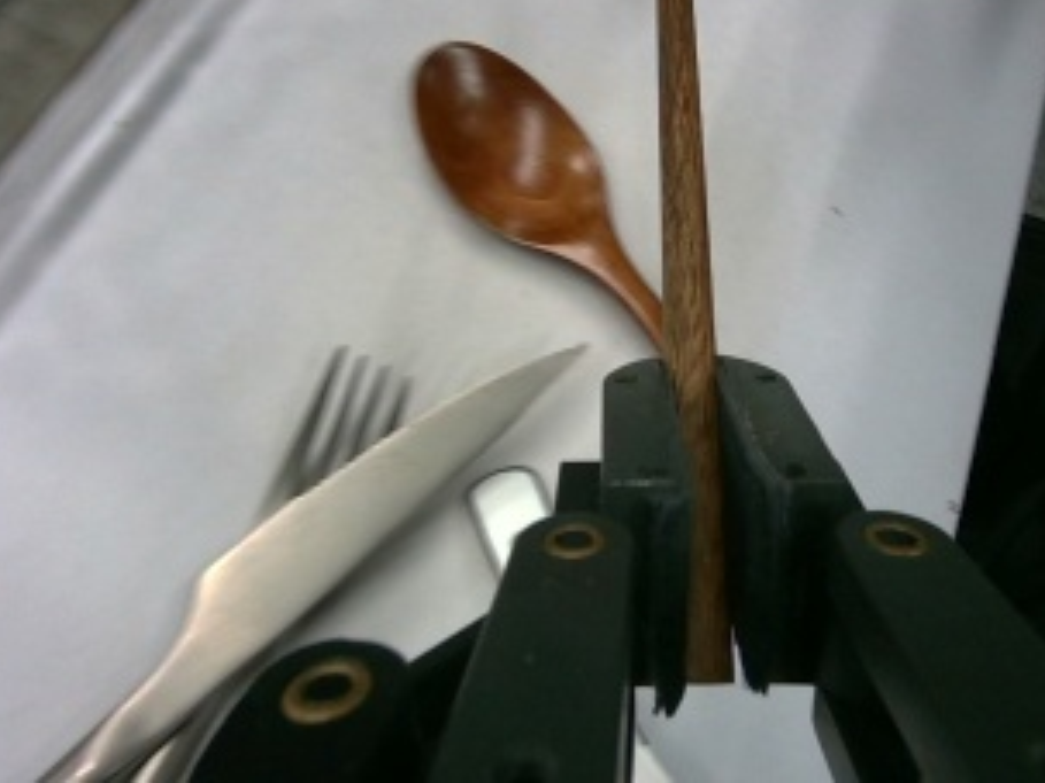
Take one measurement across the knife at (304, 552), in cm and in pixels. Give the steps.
True size: about 2.0 cm
Edges: (274, 519), (337, 587)
Apparent size = sqrt((337 - 274)^2 + (587 - 519)^2) = 93 px
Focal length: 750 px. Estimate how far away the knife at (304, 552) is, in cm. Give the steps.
Depth = focal length * true size / apparent size = 750 * 2.0 / 93 = 16.1 cm
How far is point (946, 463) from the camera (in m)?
0.205
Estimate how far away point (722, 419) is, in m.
0.097
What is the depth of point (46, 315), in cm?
18.2
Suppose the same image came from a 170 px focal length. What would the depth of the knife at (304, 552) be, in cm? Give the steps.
Depth = focal length * true size / apparent size = 170 * 2.0 / 93 = 3.7 cm
